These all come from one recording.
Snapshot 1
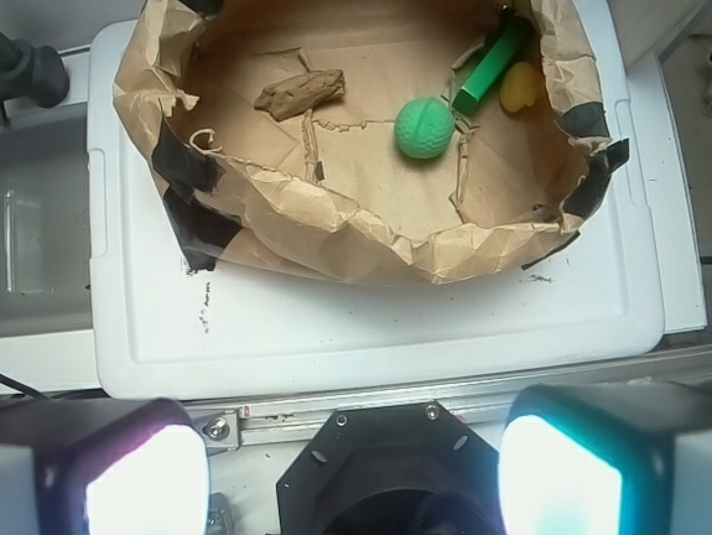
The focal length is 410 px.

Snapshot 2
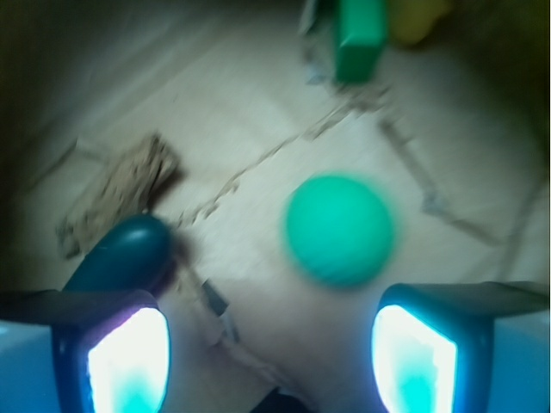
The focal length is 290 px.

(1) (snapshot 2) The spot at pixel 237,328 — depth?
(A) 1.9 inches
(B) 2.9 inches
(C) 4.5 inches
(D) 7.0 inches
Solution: (C)
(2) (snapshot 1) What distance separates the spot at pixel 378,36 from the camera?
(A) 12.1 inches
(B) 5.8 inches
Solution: (A)
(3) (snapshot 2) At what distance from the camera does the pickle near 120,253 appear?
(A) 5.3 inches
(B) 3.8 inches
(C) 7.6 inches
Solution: (B)
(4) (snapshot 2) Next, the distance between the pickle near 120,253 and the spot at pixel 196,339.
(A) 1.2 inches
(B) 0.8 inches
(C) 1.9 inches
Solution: (C)
